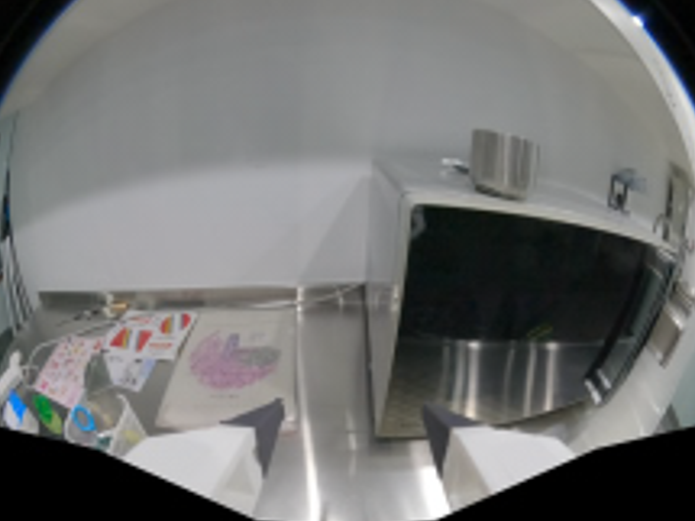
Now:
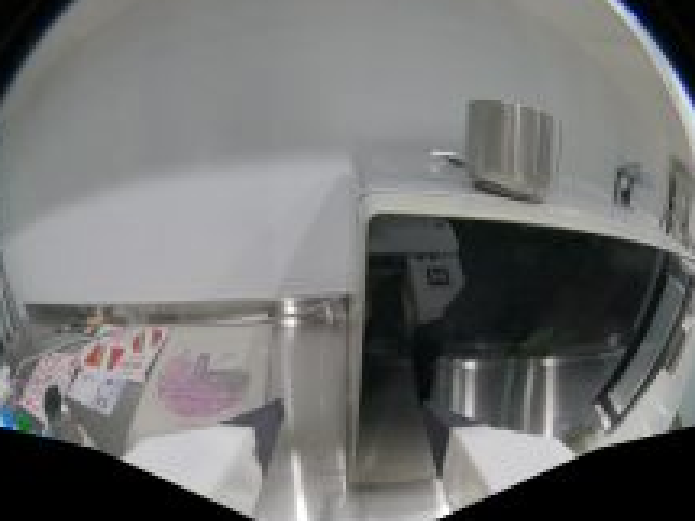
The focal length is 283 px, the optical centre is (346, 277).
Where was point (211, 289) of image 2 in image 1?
[240, 276]
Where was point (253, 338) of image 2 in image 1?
[280, 320]
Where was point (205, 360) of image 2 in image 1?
[234, 340]
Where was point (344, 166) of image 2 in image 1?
[365, 169]
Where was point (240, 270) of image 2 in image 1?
[269, 259]
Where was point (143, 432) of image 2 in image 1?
[176, 404]
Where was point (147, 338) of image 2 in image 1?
[175, 321]
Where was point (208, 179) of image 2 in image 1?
[243, 176]
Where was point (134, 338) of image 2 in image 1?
[162, 321]
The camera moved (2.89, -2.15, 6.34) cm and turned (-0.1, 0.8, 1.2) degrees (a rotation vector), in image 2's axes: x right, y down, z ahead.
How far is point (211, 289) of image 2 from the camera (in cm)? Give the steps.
Same point in image 1: (240, 276)
Lens distortion: too large to triangulate
Estimated depth ≈ 51.5 cm
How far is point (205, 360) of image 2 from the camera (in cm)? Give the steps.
Same point in image 1: (234, 340)
Lens distortion: too large to triangulate
Estimated depth ≈ 42.3 cm
